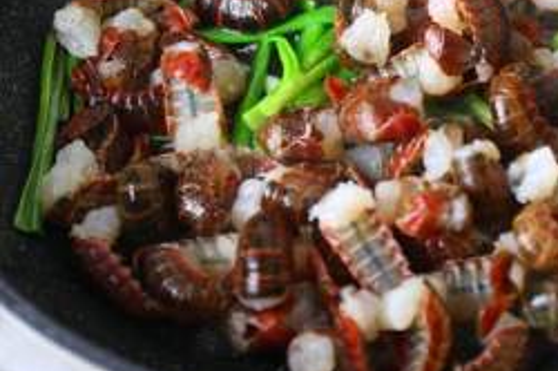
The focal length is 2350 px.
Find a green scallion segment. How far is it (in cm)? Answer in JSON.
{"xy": [43, 135], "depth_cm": 74.0}
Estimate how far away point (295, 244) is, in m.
0.69
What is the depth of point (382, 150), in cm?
72.4
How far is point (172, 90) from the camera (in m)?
0.74
